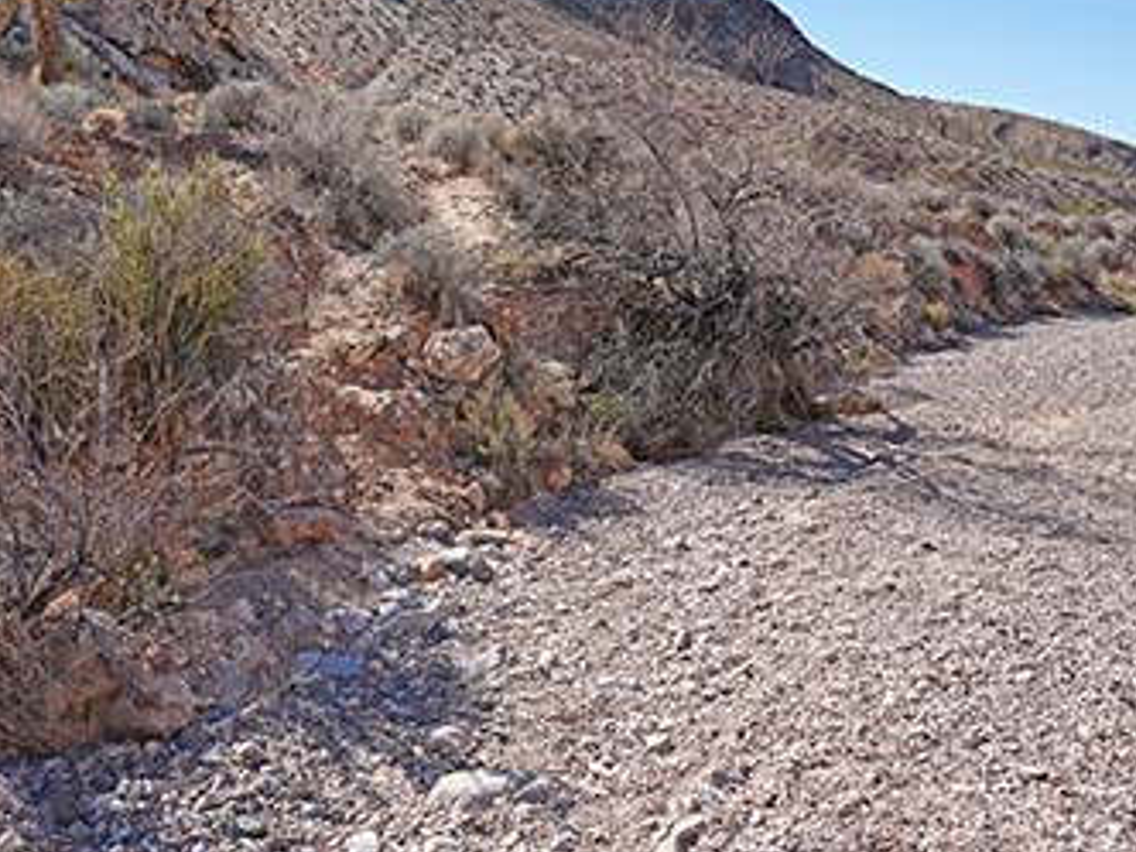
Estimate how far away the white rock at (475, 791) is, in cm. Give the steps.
Edge pixels: (429, 792), (514, 785)
Real size ≈ 27.2 cm
Apparent size = sqrt((514 - 429)^2 + (792 - 785)^2) = 85 px
Focal length ≈ 1120 px
Distance = focal length * real size / apparent size = 1120 * 27.2 / 85 = 358.4 cm
